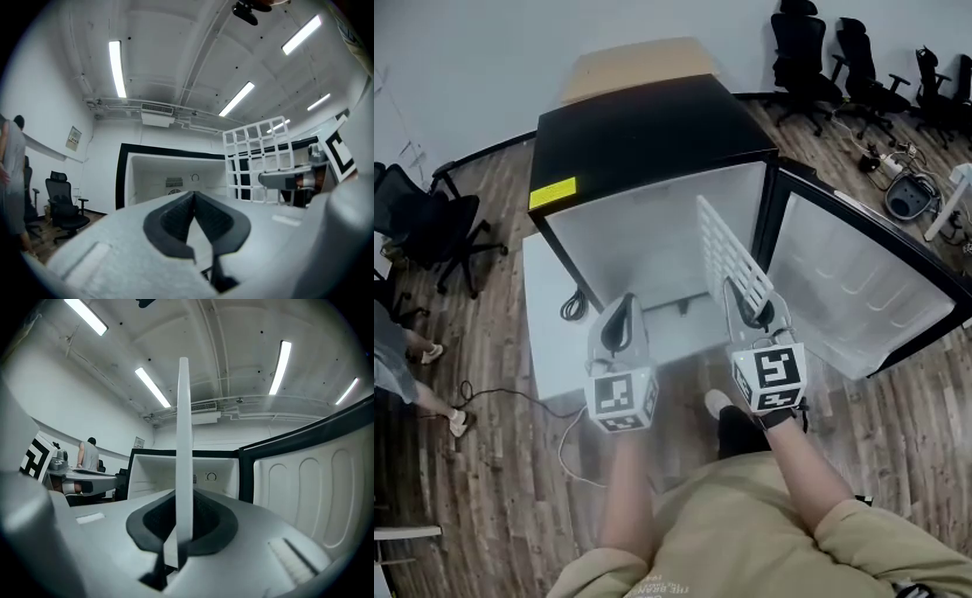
Operator: ok so the point at (233, 372) and the point at (131, 416), which one is further away from the camera in this shot
[A] the point at (131, 416) [B] the point at (233, 372)
Robot: A
Operator: Estimate the distance from the camera to the point at (210, 372).
[A] 5.9ft [B] 2.9ft [C] 1.5ft [D] 0.7ft
Robot: A
Operator: Given the point at (169, 481) and the point at (120, 400), return the one closer to the camera.
[A] the point at (120, 400) [B] the point at (169, 481)
Robot: B
Operator: distance from camera to the point at (119, 412)?
[A] 1.7ft [B] 3.6ft [C] 7.6ft [D] 16.0ft
Robot: C
Operator: Give the depth of the point at (254, 414) relative to the camera.
[A] 6.8ft [B] 4.0ft
Robot: A
